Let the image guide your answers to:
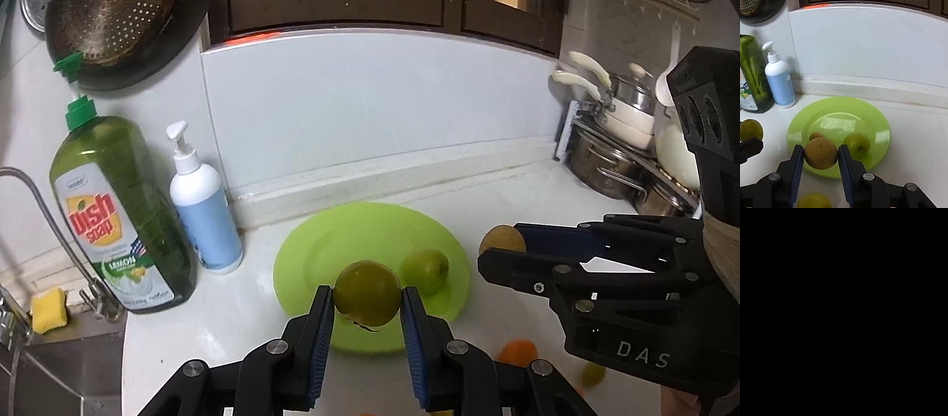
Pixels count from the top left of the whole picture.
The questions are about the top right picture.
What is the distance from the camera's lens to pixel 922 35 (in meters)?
0.296

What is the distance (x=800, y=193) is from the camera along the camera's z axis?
0.217 m

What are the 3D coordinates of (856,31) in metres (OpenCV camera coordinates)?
(0.034, -0.173, 0.323)

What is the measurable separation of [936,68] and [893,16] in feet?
0.586

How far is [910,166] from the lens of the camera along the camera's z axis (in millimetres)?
259

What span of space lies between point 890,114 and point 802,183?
0.874 feet

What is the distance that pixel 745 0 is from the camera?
23.8 centimetres

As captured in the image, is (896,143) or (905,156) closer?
(905,156)

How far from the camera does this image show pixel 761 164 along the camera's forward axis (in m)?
0.256

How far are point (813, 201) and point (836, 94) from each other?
1.014ft

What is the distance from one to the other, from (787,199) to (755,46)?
359 mm

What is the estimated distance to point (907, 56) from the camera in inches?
13.42

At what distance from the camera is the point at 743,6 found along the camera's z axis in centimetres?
25.1

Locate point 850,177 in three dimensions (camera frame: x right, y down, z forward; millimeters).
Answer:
(5, 42, 78)

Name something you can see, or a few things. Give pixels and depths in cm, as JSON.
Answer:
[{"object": "lime green plate", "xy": [876, 121], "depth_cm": 33.4}, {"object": "green apple", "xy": [856, 145], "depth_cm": 24.9}, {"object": "green dish soap bottle", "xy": [746, 73], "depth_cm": 29.6}, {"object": "brownish-yellow fruit", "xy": [821, 153], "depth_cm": 10.9}, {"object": "white pump bottle", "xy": [780, 78], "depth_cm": 33.1}, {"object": "yellow-green fruit", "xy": [814, 207], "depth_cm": 16.5}]

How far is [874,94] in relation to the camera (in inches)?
16.17
